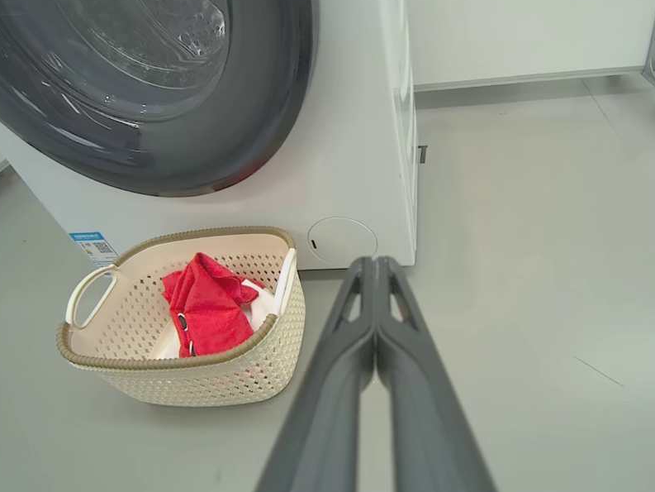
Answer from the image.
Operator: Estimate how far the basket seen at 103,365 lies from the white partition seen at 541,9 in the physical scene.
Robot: 106.6 cm
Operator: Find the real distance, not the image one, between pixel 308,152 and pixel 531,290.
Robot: 38.9 cm
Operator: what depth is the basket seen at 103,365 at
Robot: 47.9 cm
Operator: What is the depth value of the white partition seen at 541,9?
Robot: 87.6 cm
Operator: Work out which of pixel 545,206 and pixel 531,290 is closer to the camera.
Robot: Pixel 531,290
